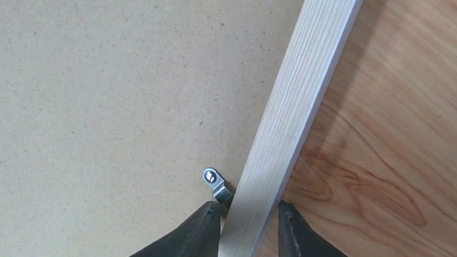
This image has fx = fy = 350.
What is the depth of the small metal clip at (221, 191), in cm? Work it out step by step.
True span: about 1.9 cm
Opposite edges: (207, 168), (230, 205)
Span in pixels = sqrt((230 - 207)^2 + (205 - 168)^2) = 44 px
Depth = focal length * true span / span in pixels = 350 * 1.9 / 44 = 15.1 cm
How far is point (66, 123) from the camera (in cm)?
16.7
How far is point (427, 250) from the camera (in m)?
0.140
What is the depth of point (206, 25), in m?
0.132
